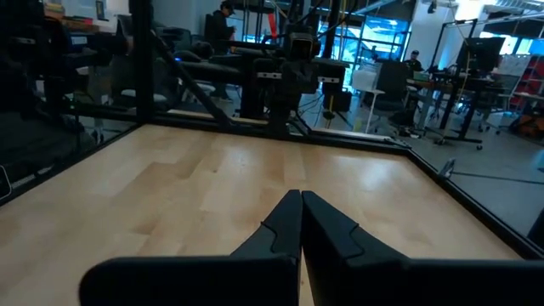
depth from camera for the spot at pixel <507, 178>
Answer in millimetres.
That's 3000 mm.
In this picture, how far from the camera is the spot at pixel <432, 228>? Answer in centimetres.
Roughly 43.5 cm.
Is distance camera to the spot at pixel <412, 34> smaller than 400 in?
Yep
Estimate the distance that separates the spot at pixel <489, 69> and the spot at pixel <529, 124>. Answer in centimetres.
I'd say 174.6 cm.
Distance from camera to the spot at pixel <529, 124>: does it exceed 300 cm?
Yep
